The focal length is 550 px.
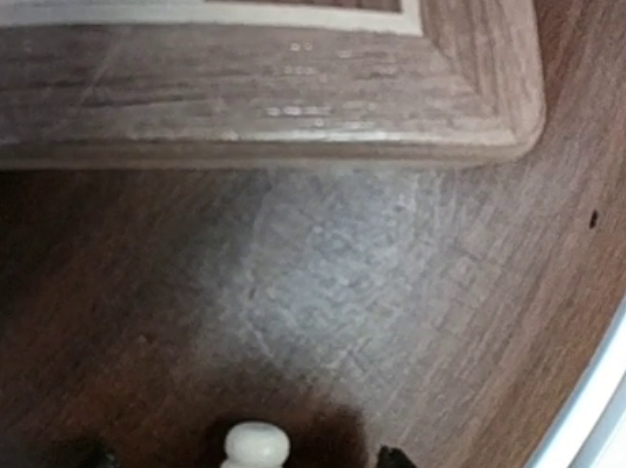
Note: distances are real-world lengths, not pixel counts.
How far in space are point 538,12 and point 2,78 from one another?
0.363 feet

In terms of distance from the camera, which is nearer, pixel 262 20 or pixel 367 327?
pixel 262 20

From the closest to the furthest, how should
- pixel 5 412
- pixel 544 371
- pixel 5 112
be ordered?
pixel 5 112
pixel 5 412
pixel 544 371

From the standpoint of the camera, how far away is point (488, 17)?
3.27 inches

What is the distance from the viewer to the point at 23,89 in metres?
0.065

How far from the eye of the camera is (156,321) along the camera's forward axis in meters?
0.096

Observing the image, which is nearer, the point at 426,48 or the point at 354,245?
the point at 426,48

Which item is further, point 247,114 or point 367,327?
point 367,327

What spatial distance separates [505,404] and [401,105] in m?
0.073

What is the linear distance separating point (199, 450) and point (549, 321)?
3.13 inches

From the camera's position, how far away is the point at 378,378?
10.7 centimetres

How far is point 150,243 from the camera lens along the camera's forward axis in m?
0.095

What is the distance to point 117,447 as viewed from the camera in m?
0.095

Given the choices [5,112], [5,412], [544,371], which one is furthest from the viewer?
[544,371]

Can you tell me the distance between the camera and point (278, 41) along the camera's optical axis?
0.243ft

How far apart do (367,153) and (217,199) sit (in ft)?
0.101

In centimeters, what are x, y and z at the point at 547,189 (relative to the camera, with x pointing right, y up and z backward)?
(5.2, 0.9, -11.5)

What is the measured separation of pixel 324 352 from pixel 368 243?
22mm

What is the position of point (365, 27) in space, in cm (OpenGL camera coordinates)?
(0.8, 3.0, -7.8)

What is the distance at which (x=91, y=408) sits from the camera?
0.093 meters

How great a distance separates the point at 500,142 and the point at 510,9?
0.023 meters

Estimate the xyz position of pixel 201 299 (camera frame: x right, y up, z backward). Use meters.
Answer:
(-0.020, -0.012, -0.098)

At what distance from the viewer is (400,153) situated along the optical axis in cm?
8.0
